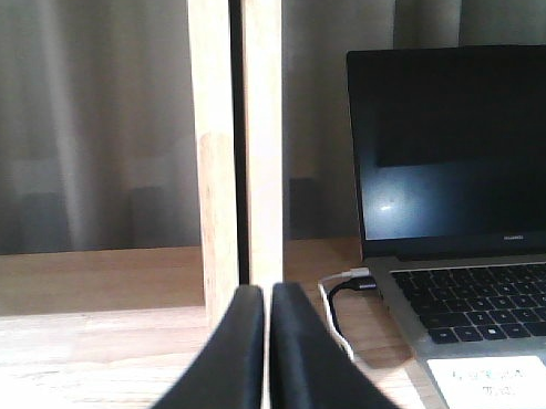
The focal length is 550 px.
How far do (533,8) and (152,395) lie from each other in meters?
0.586

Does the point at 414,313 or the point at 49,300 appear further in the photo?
the point at 49,300

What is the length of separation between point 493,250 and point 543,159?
0.347 ft

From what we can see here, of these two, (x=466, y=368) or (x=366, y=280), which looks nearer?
(x=466, y=368)

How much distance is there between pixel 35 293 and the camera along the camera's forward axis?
517 mm

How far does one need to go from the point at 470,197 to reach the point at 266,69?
1.173 ft

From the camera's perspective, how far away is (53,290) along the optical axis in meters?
0.523

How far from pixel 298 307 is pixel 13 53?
0.597 metres

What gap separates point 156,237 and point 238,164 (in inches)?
16.50

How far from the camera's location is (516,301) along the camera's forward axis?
0.467 meters

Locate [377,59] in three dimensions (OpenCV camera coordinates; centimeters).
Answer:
(10.5, -14.8, 54.8)

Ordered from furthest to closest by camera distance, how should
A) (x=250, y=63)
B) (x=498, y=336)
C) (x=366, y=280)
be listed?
1. (x=366, y=280)
2. (x=498, y=336)
3. (x=250, y=63)

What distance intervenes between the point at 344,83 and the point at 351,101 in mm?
99

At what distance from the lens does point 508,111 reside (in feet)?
1.807

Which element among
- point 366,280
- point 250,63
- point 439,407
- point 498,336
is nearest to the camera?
point 250,63

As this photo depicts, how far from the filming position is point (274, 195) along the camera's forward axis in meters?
0.278

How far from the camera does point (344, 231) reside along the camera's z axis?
2.291 ft

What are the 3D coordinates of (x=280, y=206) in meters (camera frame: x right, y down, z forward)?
(0.004, 0.001, 0.281)

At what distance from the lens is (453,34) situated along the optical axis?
62.4 cm

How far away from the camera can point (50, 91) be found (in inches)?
24.11

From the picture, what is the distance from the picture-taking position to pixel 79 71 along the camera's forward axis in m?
0.606

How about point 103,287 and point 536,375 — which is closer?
point 536,375

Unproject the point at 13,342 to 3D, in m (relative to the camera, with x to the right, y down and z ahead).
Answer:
(-0.211, 0.112, 0.446)
